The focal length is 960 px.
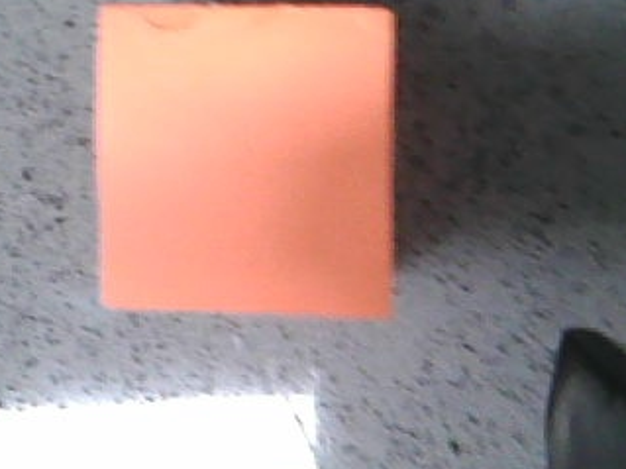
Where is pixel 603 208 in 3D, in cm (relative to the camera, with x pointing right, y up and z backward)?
(7.4, 0.7, -25.1)

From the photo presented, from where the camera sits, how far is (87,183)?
25.4cm

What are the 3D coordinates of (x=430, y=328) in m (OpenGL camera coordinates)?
(0.030, -0.024, -0.253)

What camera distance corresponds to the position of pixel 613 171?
0.821ft

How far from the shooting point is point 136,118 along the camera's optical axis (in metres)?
0.192

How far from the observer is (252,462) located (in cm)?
25.6

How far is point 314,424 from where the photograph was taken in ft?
0.838

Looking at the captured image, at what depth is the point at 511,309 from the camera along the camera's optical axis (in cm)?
25.3

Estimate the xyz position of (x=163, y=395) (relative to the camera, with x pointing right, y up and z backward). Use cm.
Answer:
(-3.9, -4.2, -25.6)

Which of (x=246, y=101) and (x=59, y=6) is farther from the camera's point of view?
(x=59, y=6)

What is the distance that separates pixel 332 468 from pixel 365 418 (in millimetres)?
15

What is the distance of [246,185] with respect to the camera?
193 millimetres

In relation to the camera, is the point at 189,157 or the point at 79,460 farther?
the point at 79,460

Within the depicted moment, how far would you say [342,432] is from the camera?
0.838ft

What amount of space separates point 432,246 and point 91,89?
9.9cm

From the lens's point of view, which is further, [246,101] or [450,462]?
[450,462]

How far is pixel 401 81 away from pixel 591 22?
5.1 centimetres

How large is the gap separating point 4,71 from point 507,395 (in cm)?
15.6

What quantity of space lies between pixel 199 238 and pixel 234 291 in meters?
0.013

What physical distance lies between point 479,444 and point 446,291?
39 millimetres

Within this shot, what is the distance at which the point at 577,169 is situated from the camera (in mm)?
250
